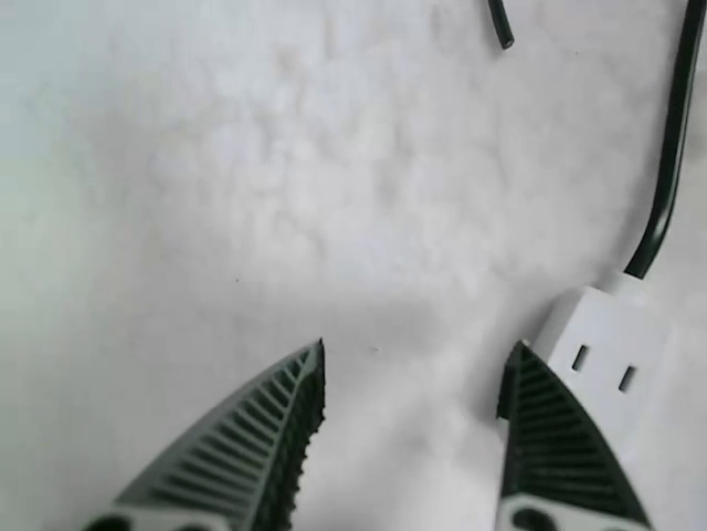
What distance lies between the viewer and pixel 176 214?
17.0cm

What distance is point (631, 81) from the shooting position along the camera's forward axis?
14.5cm

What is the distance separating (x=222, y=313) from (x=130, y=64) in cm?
9.4

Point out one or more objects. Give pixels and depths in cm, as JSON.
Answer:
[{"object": "outlet socket", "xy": [607, 356], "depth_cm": 13.9}]

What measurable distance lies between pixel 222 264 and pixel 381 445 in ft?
0.254

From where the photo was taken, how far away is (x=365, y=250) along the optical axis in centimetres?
15.8

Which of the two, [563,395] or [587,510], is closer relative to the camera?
[587,510]

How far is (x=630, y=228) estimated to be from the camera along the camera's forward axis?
144 millimetres

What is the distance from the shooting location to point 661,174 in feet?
0.465

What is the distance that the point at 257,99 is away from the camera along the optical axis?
167 millimetres

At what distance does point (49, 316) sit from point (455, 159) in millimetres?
150

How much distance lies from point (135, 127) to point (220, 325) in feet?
0.248

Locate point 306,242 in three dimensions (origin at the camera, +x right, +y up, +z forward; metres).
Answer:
(-0.016, 0.008, 0.162)

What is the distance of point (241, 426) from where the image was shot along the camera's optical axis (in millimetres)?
96

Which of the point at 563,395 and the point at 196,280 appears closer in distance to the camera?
the point at 563,395

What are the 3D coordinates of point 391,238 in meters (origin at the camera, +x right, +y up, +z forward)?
(0.012, 0.009, 0.156)

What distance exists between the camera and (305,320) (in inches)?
6.32
